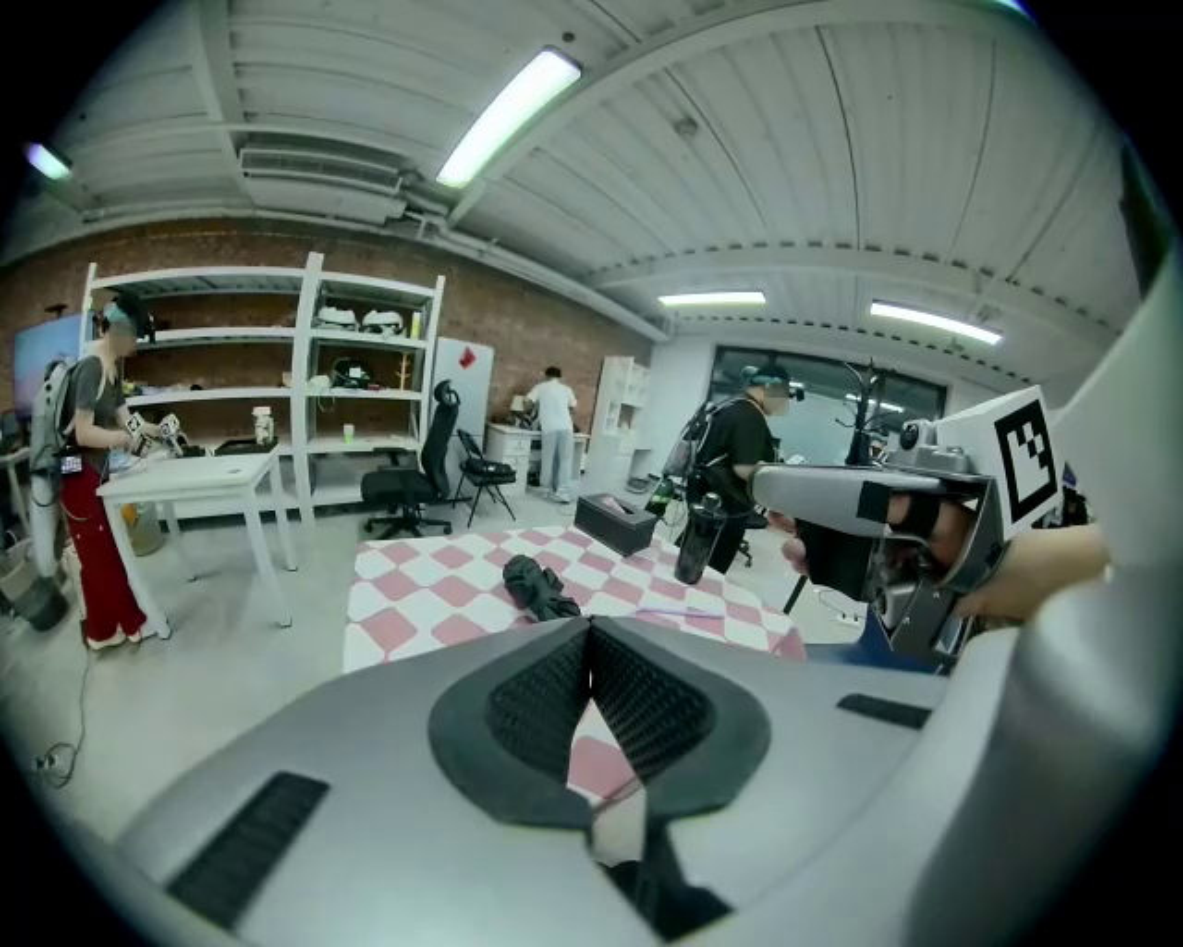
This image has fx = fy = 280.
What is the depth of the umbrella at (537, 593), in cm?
51.2
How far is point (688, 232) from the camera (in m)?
2.058
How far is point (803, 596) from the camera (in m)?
2.031
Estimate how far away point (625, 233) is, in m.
2.313
